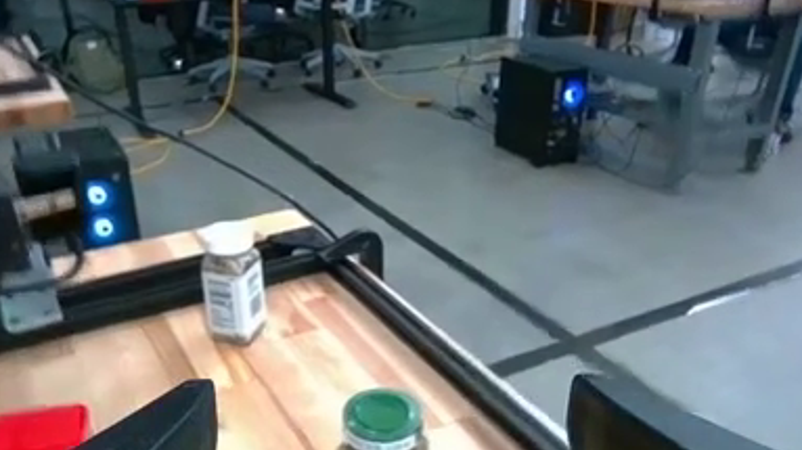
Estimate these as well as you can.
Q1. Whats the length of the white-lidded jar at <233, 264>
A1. 11.4 centimetres

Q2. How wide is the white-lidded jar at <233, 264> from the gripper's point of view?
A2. 5.2 centimetres

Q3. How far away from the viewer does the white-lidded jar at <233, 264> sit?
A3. 59.7 centimetres

